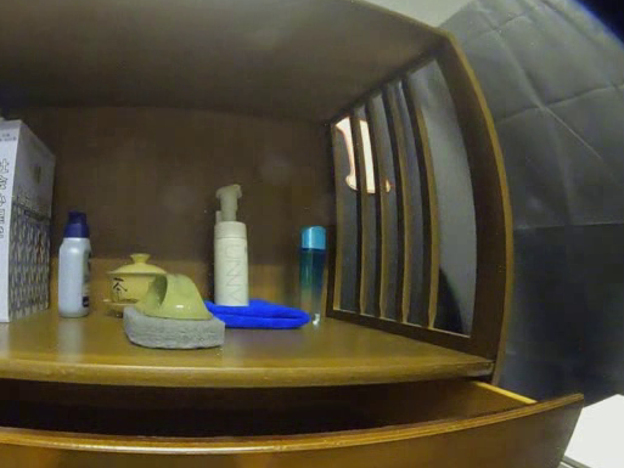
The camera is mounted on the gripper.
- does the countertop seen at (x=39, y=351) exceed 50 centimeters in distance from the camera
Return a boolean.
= False
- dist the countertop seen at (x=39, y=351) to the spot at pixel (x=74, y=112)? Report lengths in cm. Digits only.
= 48.7
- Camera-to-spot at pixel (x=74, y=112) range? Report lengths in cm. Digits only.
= 52.3
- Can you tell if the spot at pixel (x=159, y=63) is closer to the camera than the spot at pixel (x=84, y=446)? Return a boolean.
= False
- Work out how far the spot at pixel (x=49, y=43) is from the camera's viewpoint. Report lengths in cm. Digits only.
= 34.2
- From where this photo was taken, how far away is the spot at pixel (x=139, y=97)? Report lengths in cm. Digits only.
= 53.4
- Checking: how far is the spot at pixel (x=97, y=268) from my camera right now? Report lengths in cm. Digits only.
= 49.7
